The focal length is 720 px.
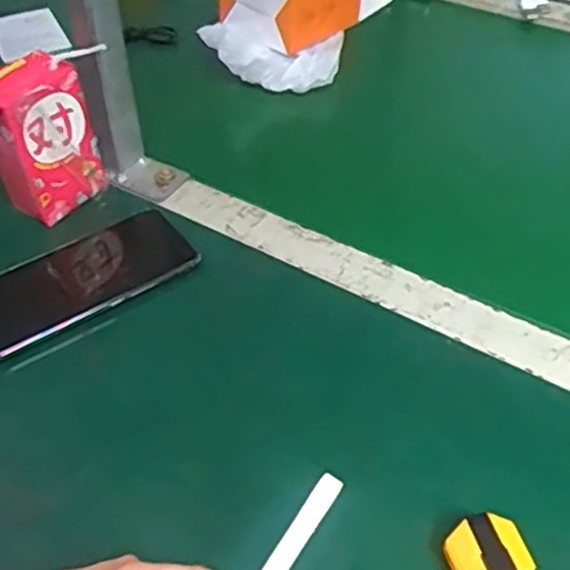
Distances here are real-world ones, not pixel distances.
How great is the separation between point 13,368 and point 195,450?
0.139 meters

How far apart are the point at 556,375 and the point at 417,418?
97mm

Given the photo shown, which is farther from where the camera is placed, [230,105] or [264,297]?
[230,105]

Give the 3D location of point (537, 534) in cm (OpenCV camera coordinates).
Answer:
(13.0, 12.8, 36.2)

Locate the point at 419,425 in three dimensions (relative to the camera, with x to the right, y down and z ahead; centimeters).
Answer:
(7.8, 8.1, 41.1)

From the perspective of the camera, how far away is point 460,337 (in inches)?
18.27

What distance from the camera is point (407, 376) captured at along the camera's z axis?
44.0 centimetres

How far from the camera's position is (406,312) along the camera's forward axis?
479mm

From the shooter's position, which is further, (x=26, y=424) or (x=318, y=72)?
(x=318, y=72)

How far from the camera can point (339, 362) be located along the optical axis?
0.450m

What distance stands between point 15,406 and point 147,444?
90mm

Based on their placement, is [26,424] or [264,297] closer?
[26,424]

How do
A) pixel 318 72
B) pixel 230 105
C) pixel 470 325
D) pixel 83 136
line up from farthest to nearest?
pixel 230 105 > pixel 318 72 > pixel 83 136 > pixel 470 325

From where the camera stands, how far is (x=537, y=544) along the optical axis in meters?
0.359

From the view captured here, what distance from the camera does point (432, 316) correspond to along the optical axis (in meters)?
0.475

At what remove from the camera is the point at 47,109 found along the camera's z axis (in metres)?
0.502

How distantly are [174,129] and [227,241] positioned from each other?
8.27 inches

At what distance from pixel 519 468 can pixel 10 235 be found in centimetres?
43.1

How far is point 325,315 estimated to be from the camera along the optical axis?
0.482 meters

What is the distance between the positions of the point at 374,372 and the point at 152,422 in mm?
138

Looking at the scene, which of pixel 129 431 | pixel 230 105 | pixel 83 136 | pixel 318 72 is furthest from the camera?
pixel 230 105

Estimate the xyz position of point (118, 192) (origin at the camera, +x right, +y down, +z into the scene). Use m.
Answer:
(-0.132, -0.073, 0.570)

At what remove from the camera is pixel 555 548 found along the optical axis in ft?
1.174
